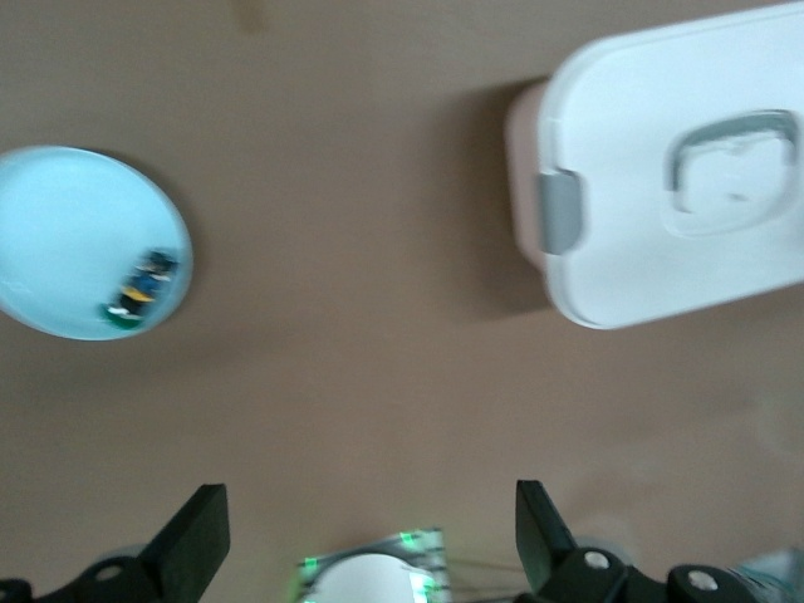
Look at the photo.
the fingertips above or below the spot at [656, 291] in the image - below
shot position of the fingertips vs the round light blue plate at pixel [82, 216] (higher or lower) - lower
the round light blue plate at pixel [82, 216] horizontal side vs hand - left
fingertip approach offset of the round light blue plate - 309 millimetres
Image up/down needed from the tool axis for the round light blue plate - up
